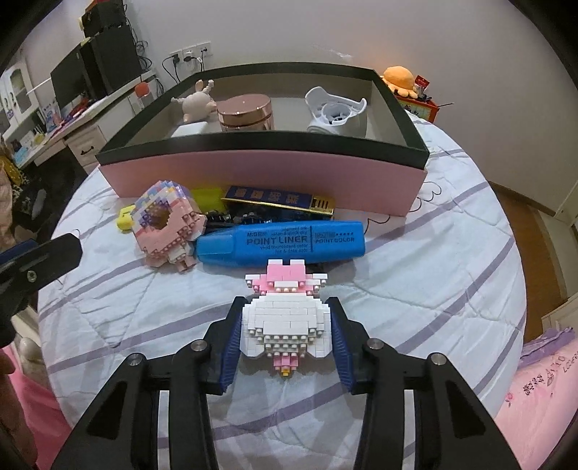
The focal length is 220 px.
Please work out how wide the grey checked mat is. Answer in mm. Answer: No grey checked mat in this image
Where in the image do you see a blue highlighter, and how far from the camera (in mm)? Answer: column 282, row 242, 126 millimeters
